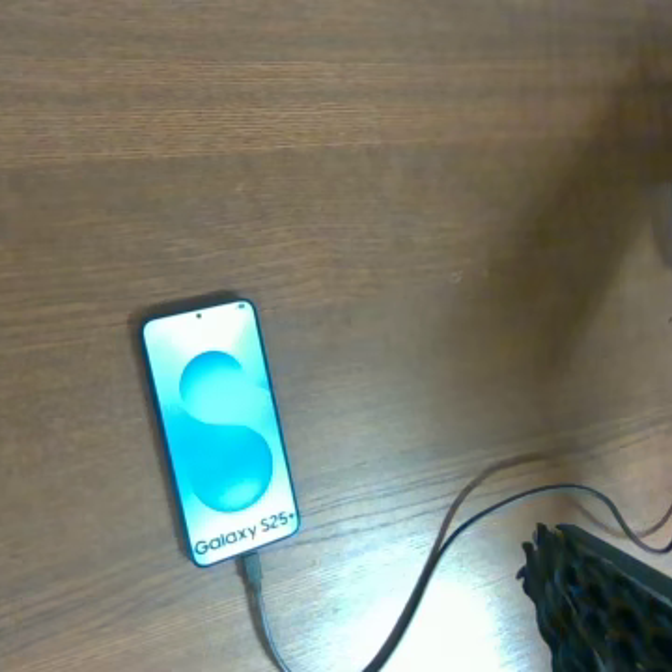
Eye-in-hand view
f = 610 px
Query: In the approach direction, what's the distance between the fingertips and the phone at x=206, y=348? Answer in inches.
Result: ~10.4 in
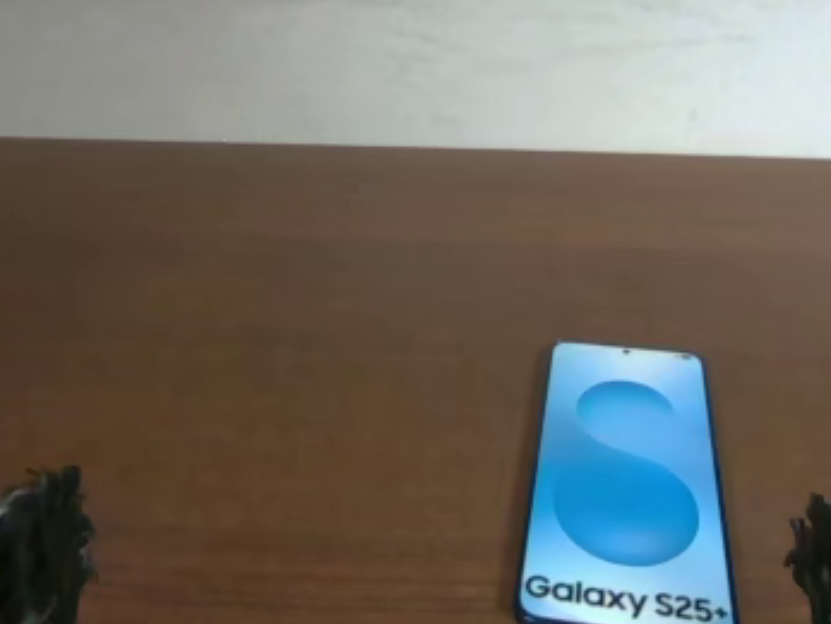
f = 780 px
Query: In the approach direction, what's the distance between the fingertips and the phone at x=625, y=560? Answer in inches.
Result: ~5.4 in
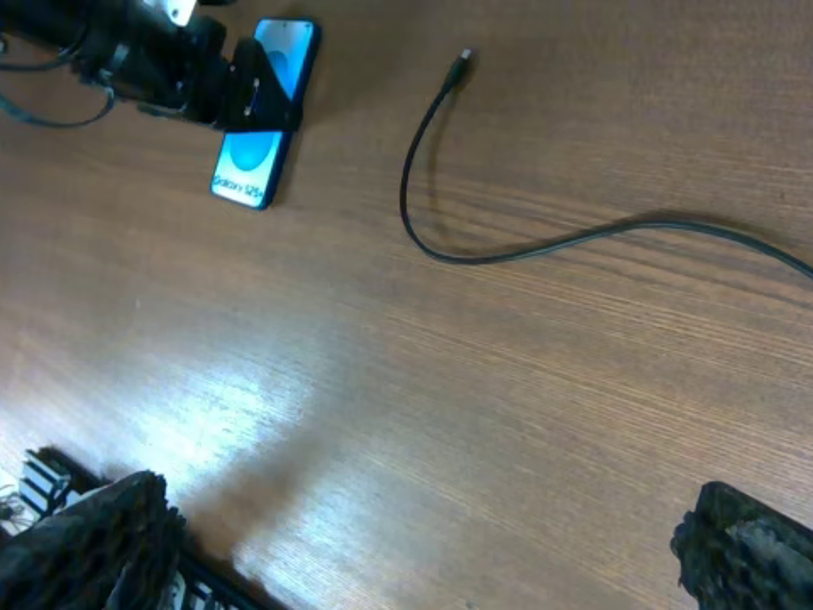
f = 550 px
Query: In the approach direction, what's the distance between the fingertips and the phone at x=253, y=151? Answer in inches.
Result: ~16.0 in
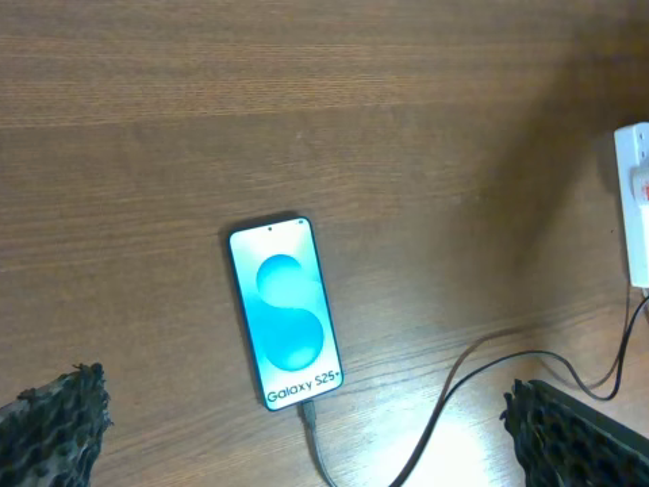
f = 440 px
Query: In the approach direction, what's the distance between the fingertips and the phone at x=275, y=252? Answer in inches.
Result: ~10.4 in
